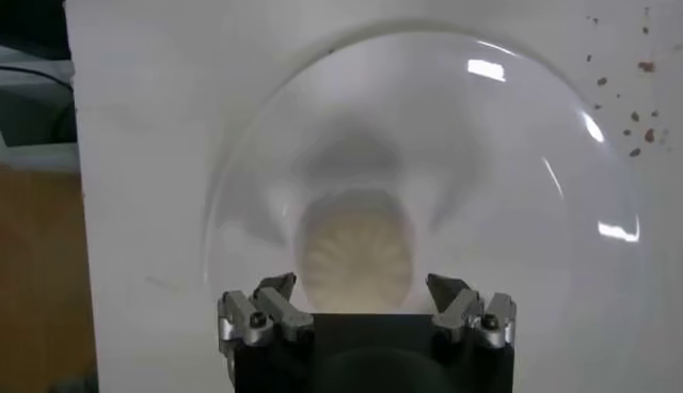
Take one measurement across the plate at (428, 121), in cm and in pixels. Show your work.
Physical span ≈ 32.8 cm
Opposite edges: (243, 136), (642, 258)
Apparent span = √((642 − 243)² + (258 − 136)²) = 417 px
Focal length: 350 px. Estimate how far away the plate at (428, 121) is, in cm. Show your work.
Distance from the camera = focal length × physical span ÷ apparent span = 350 × 32.8 ÷ 417 = 27.5 cm
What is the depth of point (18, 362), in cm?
90.6
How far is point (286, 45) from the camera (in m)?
0.260
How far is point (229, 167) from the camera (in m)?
0.243
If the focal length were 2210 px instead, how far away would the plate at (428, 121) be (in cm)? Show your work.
Distance from the camera = focal length × physical span ÷ apparent span = 2210 × 32.8 ÷ 417 = 173.8 cm
